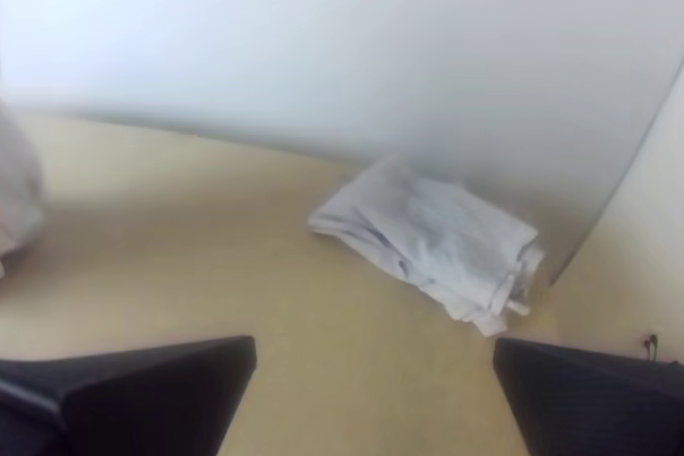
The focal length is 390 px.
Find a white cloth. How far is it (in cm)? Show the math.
Pixel: (424, 229)
Edge pixels: (343, 187), (527, 292)
Apparent size = √((527 - 343)² + (292 - 187)²) = 212 px
Actual size ≈ 26.6 cm
Distance from the camera = focal length × actual size / apparent size = 390 × 26.6 / 212 = 48.9 cm
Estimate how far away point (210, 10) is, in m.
0.61
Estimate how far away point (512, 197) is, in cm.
84.6
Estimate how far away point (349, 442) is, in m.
0.32
